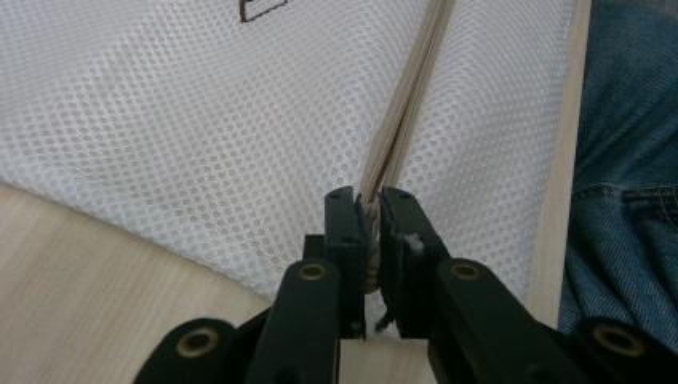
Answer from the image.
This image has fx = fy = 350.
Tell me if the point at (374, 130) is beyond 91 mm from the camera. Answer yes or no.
Yes
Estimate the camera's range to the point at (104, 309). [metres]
About 0.122 m.
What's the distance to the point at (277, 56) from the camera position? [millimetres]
The depth is 175 mm.
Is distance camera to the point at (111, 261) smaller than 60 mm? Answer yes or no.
No
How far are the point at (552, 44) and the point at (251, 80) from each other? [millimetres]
~157 mm
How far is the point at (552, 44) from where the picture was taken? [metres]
About 0.181 m.
